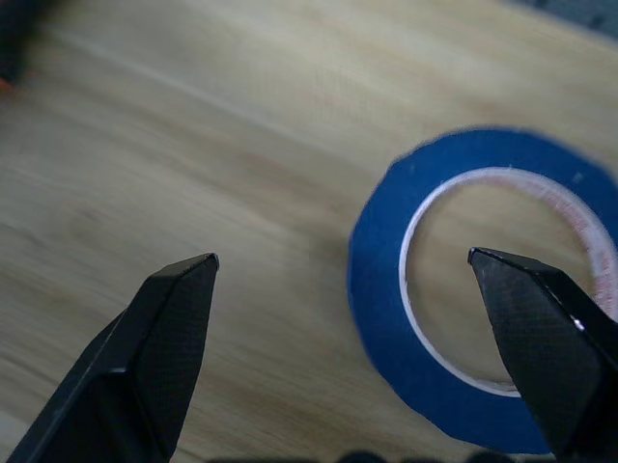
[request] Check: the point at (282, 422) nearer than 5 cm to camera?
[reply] no
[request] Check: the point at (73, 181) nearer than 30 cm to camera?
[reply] yes
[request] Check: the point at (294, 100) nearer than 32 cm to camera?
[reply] yes
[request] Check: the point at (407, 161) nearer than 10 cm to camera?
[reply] no
